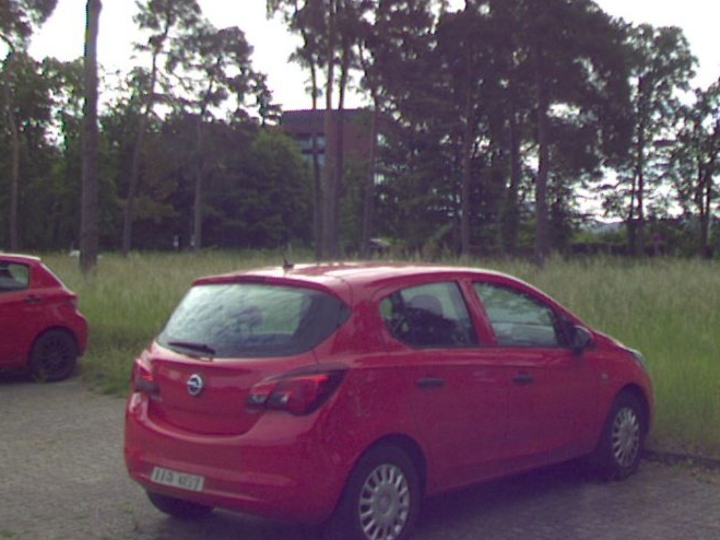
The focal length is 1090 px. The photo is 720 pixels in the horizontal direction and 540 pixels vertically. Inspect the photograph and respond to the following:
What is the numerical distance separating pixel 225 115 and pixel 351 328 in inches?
2924

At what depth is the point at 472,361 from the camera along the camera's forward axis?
5999 millimetres

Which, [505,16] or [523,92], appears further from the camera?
[523,92]

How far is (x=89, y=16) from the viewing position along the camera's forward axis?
2926 centimetres

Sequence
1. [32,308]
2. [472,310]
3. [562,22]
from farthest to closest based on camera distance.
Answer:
[562,22] > [32,308] > [472,310]

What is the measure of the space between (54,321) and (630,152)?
152 feet

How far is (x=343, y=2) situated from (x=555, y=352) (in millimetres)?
45158

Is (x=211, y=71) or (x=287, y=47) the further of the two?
(x=211, y=71)

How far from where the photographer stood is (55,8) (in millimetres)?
53340

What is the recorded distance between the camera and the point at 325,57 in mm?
51836

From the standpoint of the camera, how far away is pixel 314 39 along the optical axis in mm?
54507

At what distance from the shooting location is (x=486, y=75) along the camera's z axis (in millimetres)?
54752

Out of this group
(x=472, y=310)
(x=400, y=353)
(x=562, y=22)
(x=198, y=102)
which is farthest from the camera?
(x=198, y=102)

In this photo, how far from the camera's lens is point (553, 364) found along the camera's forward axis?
6.61m

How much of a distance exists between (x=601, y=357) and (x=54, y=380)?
754 cm

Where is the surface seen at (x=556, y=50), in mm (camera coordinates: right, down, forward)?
(10952, -11849, 59804)

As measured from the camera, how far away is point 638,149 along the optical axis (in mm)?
55170

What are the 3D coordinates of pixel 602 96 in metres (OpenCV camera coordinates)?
(12.25, -8.49, 54.41)

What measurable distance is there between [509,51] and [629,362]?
5564 centimetres

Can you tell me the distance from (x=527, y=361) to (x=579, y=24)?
48418 millimetres

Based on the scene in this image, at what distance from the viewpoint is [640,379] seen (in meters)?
7.49

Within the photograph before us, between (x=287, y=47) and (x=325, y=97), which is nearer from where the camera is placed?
(x=325, y=97)

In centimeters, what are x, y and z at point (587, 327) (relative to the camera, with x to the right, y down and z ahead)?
(149, 36, 712)
